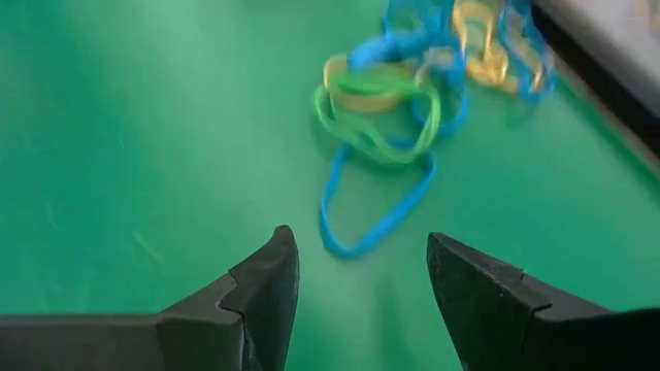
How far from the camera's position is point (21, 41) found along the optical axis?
193 mm

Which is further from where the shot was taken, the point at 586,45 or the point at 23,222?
the point at 586,45

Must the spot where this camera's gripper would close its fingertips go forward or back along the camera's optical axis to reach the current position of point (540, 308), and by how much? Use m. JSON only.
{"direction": "back", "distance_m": 0.049}

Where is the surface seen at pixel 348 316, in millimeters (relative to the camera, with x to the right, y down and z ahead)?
(5, 56, 143)

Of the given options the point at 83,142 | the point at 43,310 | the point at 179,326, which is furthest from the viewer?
the point at 83,142

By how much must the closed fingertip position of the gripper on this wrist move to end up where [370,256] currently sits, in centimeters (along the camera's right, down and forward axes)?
(0.6, 1.4, 4.6)

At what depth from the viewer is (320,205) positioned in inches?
6.43

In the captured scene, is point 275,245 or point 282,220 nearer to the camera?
point 275,245

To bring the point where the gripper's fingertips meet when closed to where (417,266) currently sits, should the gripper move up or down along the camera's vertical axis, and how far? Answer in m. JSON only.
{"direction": "down", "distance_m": 0.019}

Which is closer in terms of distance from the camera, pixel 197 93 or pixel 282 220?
pixel 282 220

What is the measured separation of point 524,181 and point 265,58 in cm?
16.3

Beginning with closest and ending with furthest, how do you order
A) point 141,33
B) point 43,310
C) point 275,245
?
point 275,245, point 43,310, point 141,33

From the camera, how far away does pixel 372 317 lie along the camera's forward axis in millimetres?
143

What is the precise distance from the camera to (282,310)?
0.084 m

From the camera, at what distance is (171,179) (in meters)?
0.163

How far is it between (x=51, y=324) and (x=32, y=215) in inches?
6.28

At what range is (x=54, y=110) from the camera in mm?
175

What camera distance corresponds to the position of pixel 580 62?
0.688ft

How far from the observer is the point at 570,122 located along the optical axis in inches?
7.82

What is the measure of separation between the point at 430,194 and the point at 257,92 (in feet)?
0.364

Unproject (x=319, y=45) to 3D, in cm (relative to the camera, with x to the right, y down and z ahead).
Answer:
(-1.0, -8.8, 21.0)

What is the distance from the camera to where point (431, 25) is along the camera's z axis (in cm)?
21.4

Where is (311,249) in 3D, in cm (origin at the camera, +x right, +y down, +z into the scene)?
(-1.1, 2.9, 15.4)

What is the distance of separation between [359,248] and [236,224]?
5.8cm

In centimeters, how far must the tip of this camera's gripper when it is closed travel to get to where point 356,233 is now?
5.0

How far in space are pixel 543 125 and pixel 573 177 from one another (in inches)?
1.38

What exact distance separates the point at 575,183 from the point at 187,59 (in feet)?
0.756
